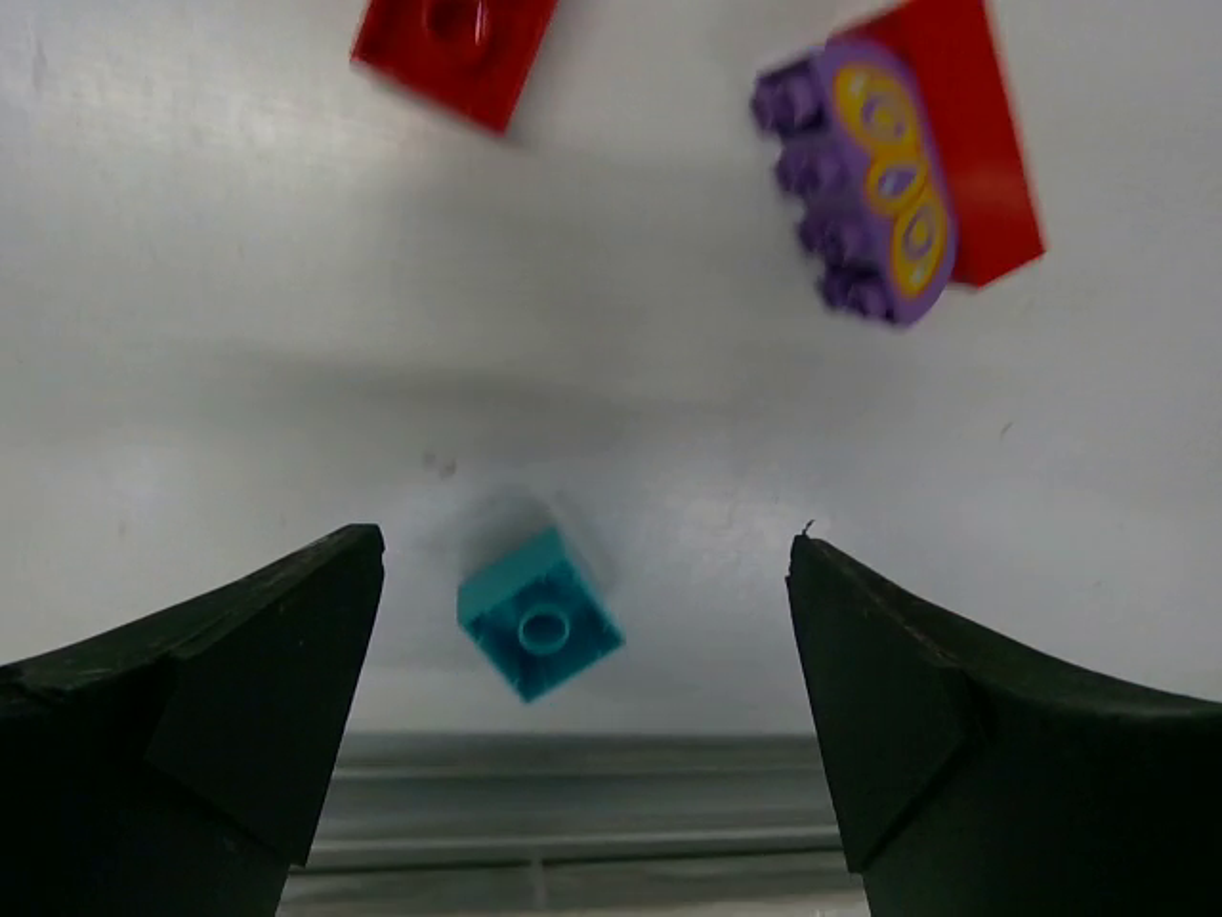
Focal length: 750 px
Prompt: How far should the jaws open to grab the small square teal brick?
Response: about 0.031 m

